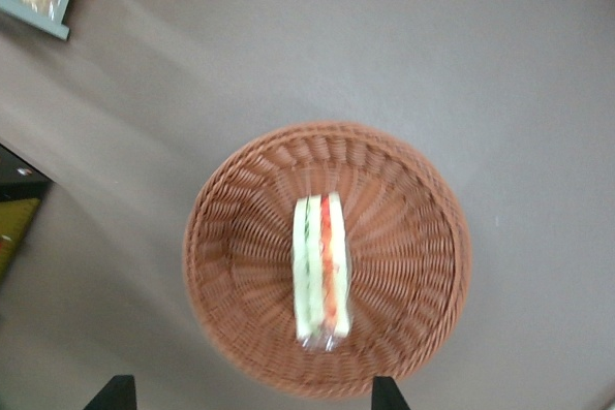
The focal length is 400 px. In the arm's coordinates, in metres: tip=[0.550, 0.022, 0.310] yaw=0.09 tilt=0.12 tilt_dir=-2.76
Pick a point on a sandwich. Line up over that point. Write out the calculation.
Sandwich: pixel (321, 271)
Spot straight below the gripper: (301, 260)
Offset right in the picture ≈ 0.020 m
Offset up in the picture ≈ -0.007 m
Picture right, in the arm's axes = (cos(yaw), sin(yaw)) = (cos(0.09), sin(0.09)) = (0.996, 0.090)
Picture up, in the arm's axes = (-sin(yaw), cos(yaw)) = (-0.090, 0.996)
Move = offset right × picture right + offset up × picture up = 0.020 × (0.996, 0.090) + (-0.007) × (-0.090, 0.996) = (0.021, -0.005) m
Goal = tip + move = (0.550, 0.022) + (0.021, -0.005) = (0.571, 0.017) m
Length of the move = √(0.021² + (-0.005)²) = 0.022 m
Lined up before moving (within 0.02 m)? 0.022 ≥ 0.02, so no
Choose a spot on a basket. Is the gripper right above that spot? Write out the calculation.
Basket: pixel (407, 330)
Spot straight below the gripper: (301, 260)
Offset right in the picture ≈ 0.113 m
Offset up in the picture ≈ -0.090 m
Picture right, in the arm's axes = (cos(yaw), sin(yaw)) = (cos(0.09), sin(0.09)) = (0.996, 0.090)
Picture up, in the arm's axes = (-sin(yaw), cos(yaw)) = (-0.090, 0.996)
Move = offset right × picture right + offset up × picture up = 0.113 × (0.996, 0.090) + (-0.090) × (-0.090, 0.996) = (0.121, -0.079) m
Goal = tip + move = (0.550, 0.022) + (0.121, -0.079) = (0.671, -0.057) m
Length of the move = √(0.121² + (-0.079)²) = 0.145 m
Lined up (within 0.02 m)? 0.145 ≥ 0.02, so no
